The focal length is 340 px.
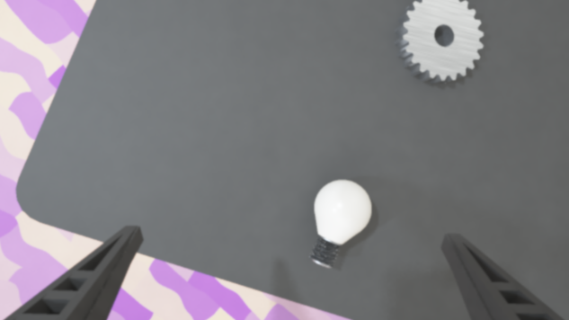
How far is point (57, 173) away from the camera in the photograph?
0.175 meters

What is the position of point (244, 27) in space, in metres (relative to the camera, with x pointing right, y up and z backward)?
(-0.022, 0.075, -0.194)

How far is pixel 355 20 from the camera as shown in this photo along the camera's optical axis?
0.679 feet

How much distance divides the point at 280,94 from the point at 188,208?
0.082m

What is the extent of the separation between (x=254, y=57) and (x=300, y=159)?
2.51 inches

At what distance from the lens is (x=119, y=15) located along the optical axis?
181 millimetres

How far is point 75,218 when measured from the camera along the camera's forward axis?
6.96 inches

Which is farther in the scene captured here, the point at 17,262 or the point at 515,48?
the point at 515,48

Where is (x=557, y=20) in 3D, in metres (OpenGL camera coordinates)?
(0.188, 0.096, -0.235)

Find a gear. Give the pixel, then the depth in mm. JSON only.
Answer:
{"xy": [451, 31], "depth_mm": 209}

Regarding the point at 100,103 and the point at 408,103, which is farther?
the point at 408,103

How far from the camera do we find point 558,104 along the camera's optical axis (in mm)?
235

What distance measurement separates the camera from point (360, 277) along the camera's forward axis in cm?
20.7

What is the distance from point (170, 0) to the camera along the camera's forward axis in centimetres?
18.6

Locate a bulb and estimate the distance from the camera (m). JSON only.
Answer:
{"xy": [338, 217], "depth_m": 0.174}

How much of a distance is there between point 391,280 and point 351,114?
0.104 meters

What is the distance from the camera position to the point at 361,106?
20.7cm

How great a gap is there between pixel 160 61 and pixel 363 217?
13.6cm
